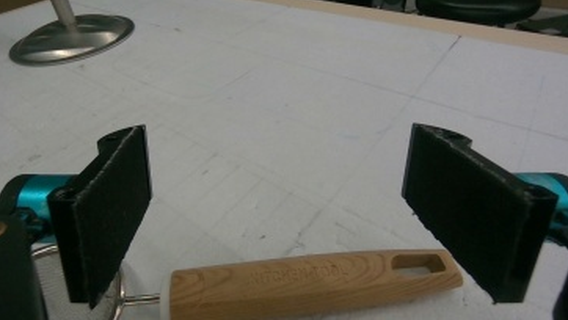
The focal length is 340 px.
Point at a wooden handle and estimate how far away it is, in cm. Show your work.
Position in the image: (319, 284)
Edges: (169, 299), (457, 270)
Apparent span = sqrt((457 - 169)^2 + (299 - 270)^2) = 289 px
True span ≈ 11.6 cm
Distance = focal length * true span / apparent span = 340 * 11.6 / 289 = 13.6 cm
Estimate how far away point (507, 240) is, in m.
0.060
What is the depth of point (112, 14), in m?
0.462
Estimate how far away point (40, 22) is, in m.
0.491
